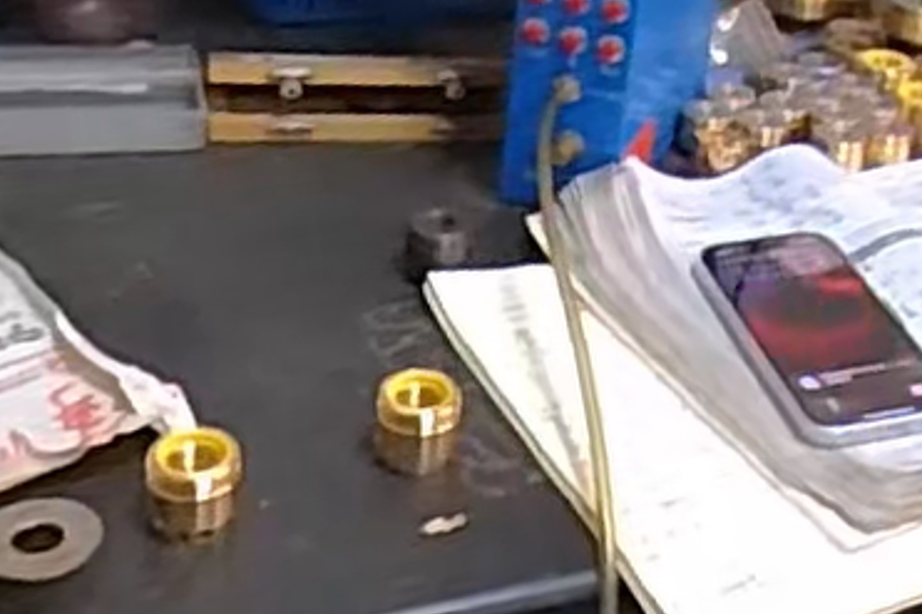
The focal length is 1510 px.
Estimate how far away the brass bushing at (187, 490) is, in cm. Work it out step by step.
Edges: (193, 426), (193, 541)
Actual size: about 4.1 cm
Size in pixels = 541 - 426 = 115 px
Depth = focal length * actual size / size in pixels = 1510 * 4.1 / 115 = 53.8 cm
